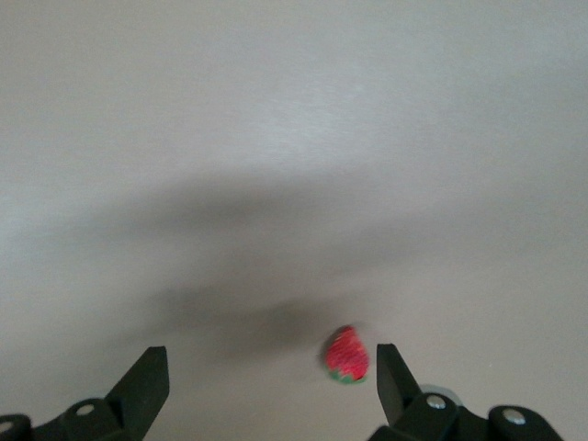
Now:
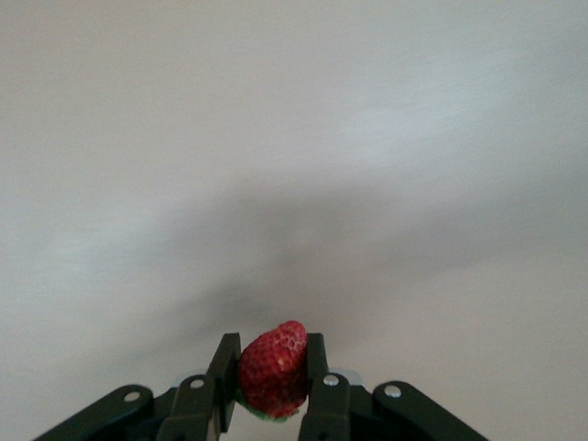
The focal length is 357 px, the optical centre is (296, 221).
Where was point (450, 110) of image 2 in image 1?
[74, 138]
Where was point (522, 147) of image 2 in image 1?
[147, 181]
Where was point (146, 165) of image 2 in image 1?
out of view
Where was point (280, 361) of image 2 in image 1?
moved
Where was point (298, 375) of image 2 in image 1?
moved
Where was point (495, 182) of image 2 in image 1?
[124, 214]
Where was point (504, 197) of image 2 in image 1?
[134, 230]
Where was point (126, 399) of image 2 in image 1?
on the gripper
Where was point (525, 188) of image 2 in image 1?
[153, 222]
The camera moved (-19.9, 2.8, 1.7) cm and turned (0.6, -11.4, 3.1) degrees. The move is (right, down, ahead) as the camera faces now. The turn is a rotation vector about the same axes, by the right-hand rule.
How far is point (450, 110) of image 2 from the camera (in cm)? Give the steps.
Match in image 1: (74, 138)
Lens distortion: small
Corrected for the turn = (74, 138) rotated by (-0.6, 11.4, -3.1) degrees = (160, 159)
Disparity in x = 160 − 450 = -290 px
Pixels from centre = 160 − 296 = -136 px
Depth = (focal length × move right − pixels from centre × move ahead) / disparity = (357 × (-19.9) − (-136) × 1.7) / (-290) = (-7104.3 − (-231.2)) / (-290) = -6873.1 / (-290) = 23.7 cm
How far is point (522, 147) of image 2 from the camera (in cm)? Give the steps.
Match in image 1: (147, 181)
Lens distortion: small
Corrected for the turn = (147, 181) rotated by (-0.6, 11.4, -3.1) degrees = (223, 193)
Disparity in x = 223 − 522 = -299 px
Pixels from centre = 223 − 296 = -73 px
Depth = (focal length × move right − pixels from centre × move ahead) / disparity = (357 × (-19.9) − (-73) × 1.7) / (-299) = (-7104.3 − (-124.1)) / (-299) = -6980.2 / (-299) = 23.3 cm
